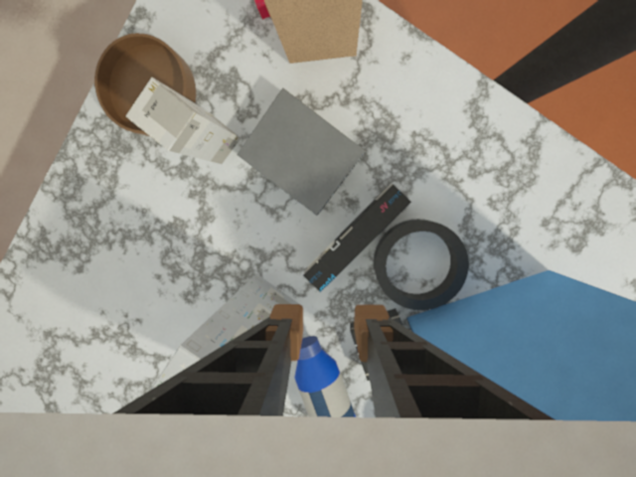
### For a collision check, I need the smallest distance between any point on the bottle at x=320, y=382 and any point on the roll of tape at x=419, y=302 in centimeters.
9.2 centimetres

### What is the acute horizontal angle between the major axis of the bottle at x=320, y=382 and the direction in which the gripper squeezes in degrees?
71 deg

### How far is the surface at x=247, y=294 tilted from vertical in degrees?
0 deg

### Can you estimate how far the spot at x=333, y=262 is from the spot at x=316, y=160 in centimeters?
10.9 centimetres

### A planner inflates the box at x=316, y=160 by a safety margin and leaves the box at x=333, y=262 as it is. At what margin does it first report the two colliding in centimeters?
3.3 centimetres

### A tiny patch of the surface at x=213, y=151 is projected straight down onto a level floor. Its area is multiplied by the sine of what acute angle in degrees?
0 deg

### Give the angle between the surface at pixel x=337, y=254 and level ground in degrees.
0 deg

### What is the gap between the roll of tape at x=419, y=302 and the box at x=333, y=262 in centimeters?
1.0 centimetres

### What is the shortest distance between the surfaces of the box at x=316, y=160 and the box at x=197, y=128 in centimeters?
1.6 centimetres

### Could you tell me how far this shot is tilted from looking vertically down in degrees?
9 deg

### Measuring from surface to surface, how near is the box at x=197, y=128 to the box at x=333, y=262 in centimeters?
15.4 centimetres

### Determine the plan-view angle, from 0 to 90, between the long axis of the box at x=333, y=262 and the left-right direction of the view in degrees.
46 deg

